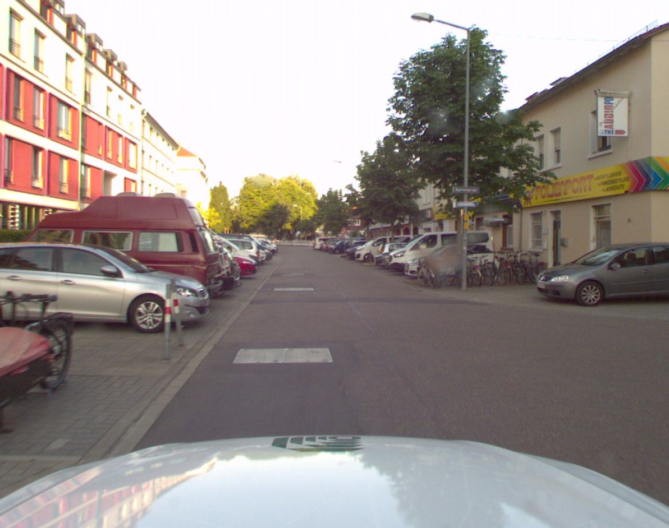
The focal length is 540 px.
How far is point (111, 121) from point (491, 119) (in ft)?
113

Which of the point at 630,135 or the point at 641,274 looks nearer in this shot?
the point at 641,274

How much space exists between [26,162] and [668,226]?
1207 inches

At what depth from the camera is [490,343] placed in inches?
334

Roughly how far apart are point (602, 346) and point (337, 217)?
210ft

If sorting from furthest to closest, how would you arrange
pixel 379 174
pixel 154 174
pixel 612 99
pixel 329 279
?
1. pixel 154 174
2. pixel 379 174
3. pixel 329 279
4. pixel 612 99

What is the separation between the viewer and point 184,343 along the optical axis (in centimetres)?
821

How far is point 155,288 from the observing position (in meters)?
9.02

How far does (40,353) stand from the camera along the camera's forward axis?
14.6ft

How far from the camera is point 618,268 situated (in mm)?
13447

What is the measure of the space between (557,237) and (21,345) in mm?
23187

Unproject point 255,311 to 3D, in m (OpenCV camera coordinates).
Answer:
(-1.82, 1.05, 12.18)

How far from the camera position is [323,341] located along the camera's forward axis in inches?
336

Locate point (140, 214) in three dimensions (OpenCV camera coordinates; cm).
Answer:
(-424, -106, 1156)

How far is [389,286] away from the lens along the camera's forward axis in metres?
19.8

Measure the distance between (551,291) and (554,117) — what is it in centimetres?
1261

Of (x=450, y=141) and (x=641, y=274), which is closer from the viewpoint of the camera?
(x=641, y=274)

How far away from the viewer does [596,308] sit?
13401 millimetres

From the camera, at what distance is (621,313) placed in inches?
505

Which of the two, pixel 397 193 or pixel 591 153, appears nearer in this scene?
pixel 591 153

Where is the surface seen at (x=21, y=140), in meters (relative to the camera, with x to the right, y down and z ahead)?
(-17.39, -6.75, 28.95)

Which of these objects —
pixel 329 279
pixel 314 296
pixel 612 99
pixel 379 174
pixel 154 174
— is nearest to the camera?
pixel 314 296

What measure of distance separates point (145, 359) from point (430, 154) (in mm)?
14290
